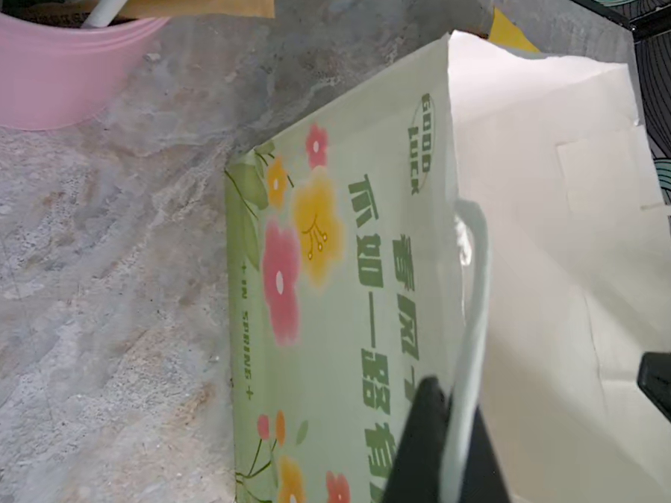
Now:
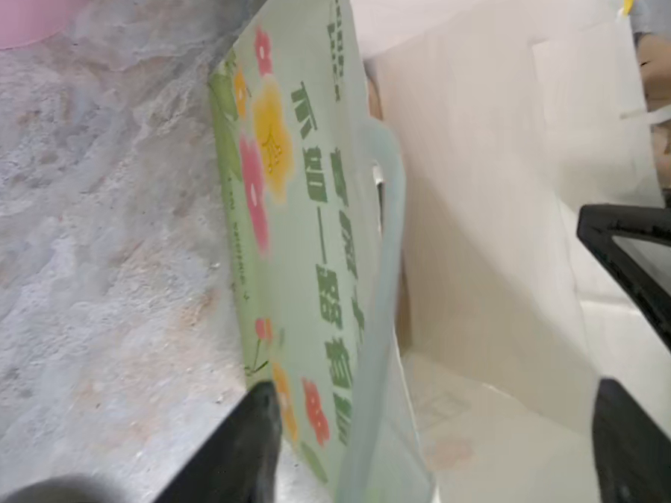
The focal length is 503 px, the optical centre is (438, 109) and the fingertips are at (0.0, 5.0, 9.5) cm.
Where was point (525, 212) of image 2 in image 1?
[544, 296]
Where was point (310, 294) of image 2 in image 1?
[350, 380]
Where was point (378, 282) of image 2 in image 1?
[456, 355]
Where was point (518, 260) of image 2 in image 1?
[535, 340]
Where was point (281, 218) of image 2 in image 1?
[317, 304]
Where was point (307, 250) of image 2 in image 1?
[351, 335]
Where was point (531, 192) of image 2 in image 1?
[552, 277]
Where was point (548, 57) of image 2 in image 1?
[572, 156]
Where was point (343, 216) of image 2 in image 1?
[404, 299]
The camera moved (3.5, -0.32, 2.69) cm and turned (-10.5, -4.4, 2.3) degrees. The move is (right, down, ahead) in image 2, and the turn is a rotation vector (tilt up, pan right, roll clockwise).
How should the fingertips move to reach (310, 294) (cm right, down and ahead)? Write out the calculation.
Same point in image 1: (350, 380)
Lens distortion: small
Without the rotation = (350, 380) rotated by (10.5, 4.4, -2.3) degrees = (403, 271)
Shift in x = 403 - 310 = 93 px
Pixels from centre = 403 - 438 = -35 px
Depth = (focal length * move right - pixels from centre * move ahead) / shift = (503 * 3.5 - (-35) * 2.69) / 93 = (1760.5 - (-94.15)) / 93 = 1854.65 / 93 = 19.9 cm
Right of the camera ~ -5.0 cm
Down from the camera ~ 6.8 cm
Offset = (right, down, depth) - fingertips = (-5.0, 6.8, 19.9) - (0.0, 5.0, 9.5) = (-5.0, 1.8, 10.4) cm
If I closed now, would that point be between the fingertips? no
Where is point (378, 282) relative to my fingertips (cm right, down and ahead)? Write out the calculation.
Same point in image 1: (456, 355)
Lens distortion: small
Without the rotation = (456, 355) rotated by (10.5, 4.4, -2.3) degrees = (500, 249)
Shift in x = 500 - 378 = 122 px
Pixels from centre = 500 - 438 = 62 px
Depth = (focal length * move right - pixels from centre * move ahead) / shift = (503 * 3.5 - 62 * 2.69) / 122 = (1760.5 - 166.78) / 122 = 1593.72 / 122 = 13.1 cm
Right of the camera ~ -1.6 cm
Down from the camera ~ 4.2 cm
Offset = (right, down, depth) - fingertips = (-1.6, 4.2, 13.1) - (0.0, 5.0, 9.5) = (-1.6, -0.8, 3.6) cm
If I closed now, would that point be between the fingertips? no
